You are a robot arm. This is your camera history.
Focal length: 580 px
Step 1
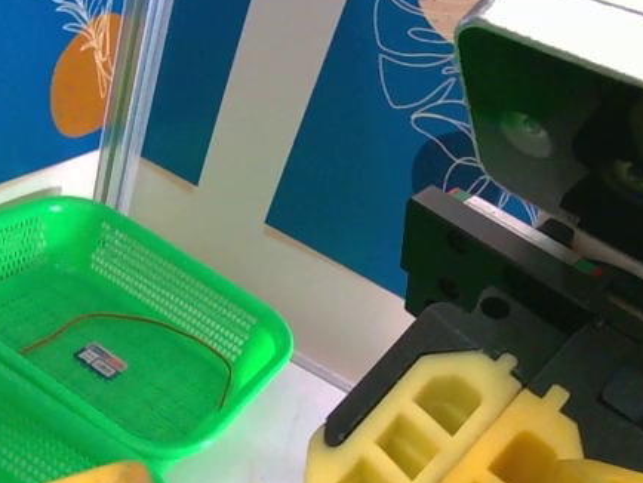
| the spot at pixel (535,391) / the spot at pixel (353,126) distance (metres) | 0.65 |
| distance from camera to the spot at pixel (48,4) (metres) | 0.63 |
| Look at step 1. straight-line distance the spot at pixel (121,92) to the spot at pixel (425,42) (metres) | 0.40 |
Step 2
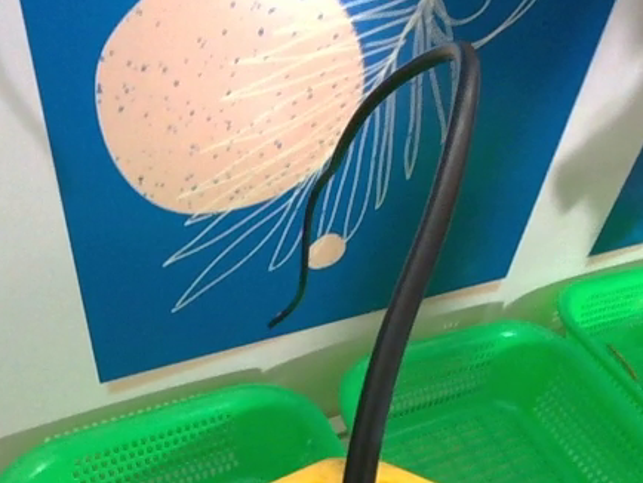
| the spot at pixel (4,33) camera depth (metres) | 0.30 |
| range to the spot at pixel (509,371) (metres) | 0.62 |
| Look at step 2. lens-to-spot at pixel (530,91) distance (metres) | 0.47 |
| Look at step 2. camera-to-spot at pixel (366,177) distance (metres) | 0.45 |
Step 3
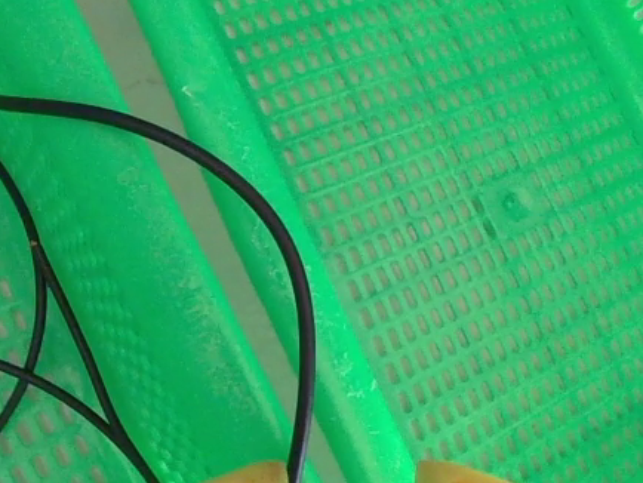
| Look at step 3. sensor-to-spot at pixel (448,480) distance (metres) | 0.08 |
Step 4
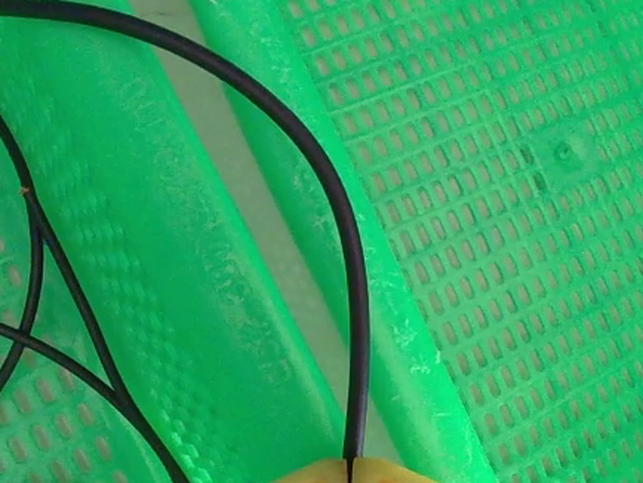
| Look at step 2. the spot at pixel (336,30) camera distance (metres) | 0.37 |
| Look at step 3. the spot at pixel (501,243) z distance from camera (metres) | 0.25 |
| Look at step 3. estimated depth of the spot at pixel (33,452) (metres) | 0.19 |
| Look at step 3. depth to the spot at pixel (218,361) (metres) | 0.12 |
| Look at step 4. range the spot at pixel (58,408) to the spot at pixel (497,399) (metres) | 0.14 |
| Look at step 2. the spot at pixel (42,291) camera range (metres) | 0.39 |
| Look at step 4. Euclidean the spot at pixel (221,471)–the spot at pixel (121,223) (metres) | 0.06 |
